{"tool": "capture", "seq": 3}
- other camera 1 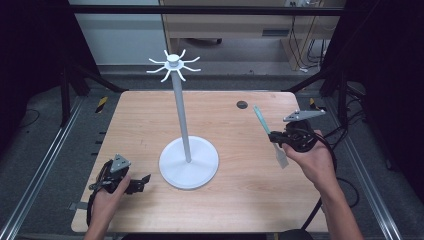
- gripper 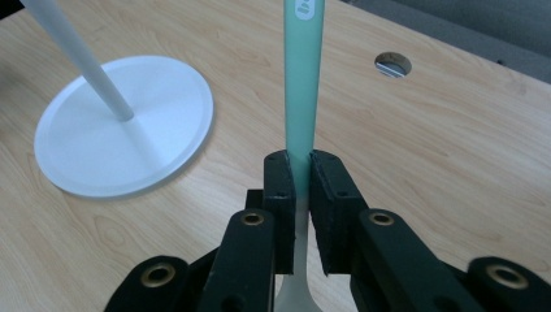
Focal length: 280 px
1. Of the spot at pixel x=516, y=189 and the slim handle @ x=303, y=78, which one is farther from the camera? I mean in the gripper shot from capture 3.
the spot at pixel x=516, y=189
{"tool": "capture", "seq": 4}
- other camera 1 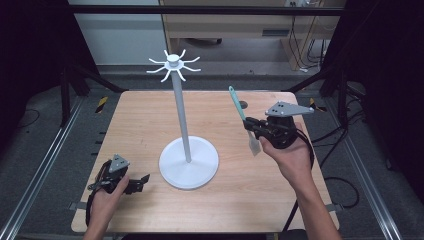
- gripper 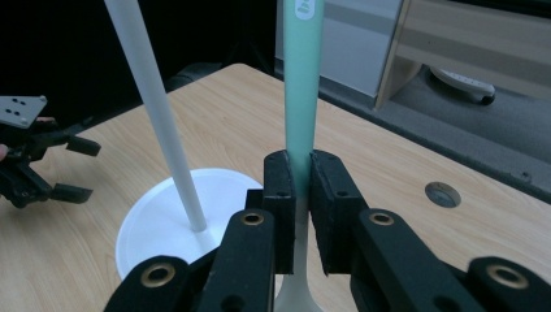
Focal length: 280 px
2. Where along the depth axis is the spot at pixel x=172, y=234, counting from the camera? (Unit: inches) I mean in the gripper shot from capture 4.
14.1 inches
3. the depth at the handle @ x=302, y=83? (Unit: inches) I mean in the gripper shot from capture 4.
3.4 inches
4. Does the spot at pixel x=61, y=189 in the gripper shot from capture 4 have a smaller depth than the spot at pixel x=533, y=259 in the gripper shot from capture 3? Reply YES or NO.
NO
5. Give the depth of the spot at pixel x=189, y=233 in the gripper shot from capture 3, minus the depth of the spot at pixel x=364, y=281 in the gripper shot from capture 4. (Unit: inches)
8.0 inches
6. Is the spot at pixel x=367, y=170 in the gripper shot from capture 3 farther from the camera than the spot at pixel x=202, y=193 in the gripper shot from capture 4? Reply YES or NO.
NO
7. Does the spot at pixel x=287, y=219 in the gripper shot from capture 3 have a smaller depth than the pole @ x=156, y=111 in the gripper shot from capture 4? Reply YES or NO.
YES
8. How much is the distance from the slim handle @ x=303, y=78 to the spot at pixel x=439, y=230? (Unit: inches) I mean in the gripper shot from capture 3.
10.1 inches
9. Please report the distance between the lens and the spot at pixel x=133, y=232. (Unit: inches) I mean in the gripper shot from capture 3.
10.8 inches
